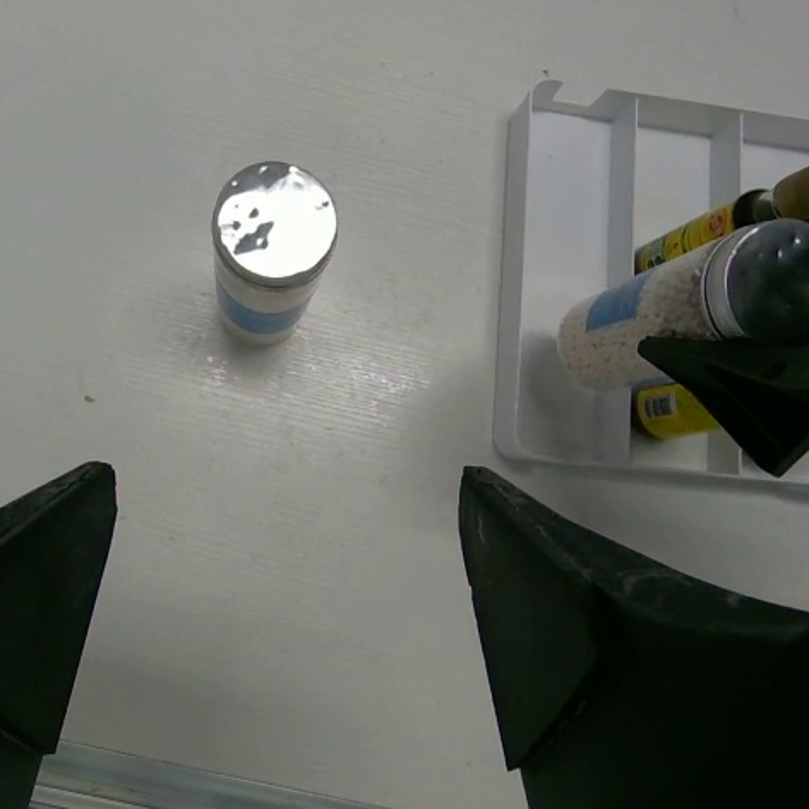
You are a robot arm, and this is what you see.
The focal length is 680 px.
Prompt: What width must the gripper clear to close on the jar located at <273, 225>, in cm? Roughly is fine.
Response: 5 centimetres

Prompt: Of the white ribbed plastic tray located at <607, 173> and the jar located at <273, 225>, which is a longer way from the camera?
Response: the white ribbed plastic tray

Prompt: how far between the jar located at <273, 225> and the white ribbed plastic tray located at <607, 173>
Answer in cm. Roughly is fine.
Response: 31 centimetres

